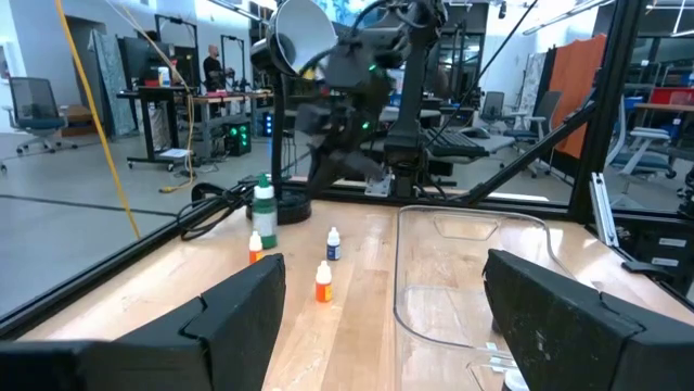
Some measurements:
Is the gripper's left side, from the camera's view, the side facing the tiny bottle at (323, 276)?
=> yes
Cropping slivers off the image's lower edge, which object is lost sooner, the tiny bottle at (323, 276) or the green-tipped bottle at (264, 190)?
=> the tiny bottle
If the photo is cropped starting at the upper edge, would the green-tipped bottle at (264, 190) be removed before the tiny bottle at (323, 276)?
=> yes
